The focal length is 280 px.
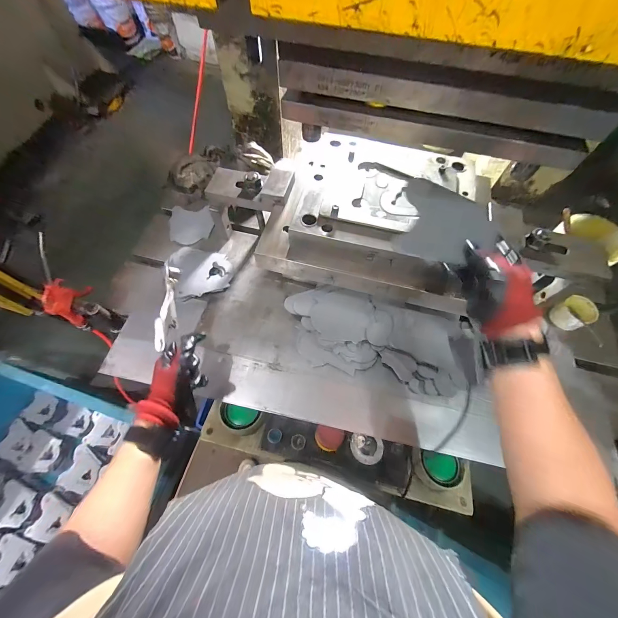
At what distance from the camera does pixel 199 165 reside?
2.502 ft

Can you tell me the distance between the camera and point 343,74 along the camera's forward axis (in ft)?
0.898

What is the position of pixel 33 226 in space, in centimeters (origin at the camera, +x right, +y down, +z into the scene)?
(-202.5, -60.6, 206.3)

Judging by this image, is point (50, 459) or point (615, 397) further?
point (50, 459)

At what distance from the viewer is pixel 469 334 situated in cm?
36.3

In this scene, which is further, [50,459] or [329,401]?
[50,459]

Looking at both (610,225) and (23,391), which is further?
(23,391)

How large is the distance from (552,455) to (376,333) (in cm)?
29.7

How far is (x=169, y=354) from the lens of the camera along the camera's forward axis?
0.466 meters

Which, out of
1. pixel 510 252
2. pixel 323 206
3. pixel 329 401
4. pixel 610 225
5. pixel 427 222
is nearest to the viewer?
pixel 510 252

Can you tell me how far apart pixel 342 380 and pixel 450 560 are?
344mm

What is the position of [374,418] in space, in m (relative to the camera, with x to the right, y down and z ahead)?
(0.130, 0.217, 0.555)

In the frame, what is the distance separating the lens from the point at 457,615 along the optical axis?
0.181 meters

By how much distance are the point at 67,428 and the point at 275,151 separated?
1.384 metres

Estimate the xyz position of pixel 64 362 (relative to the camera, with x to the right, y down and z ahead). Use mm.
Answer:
(-1348, 297, 1551)

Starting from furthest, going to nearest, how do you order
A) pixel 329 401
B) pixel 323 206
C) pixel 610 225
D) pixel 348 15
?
1. pixel 610 225
2. pixel 329 401
3. pixel 323 206
4. pixel 348 15

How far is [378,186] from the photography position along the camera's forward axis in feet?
1.777

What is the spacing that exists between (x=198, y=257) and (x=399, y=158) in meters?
0.502

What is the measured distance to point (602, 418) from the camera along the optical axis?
552mm

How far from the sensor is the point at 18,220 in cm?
199.3

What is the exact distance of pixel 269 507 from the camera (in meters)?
0.258

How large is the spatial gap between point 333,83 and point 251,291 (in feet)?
1.458

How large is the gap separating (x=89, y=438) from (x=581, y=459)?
1557 millimetres
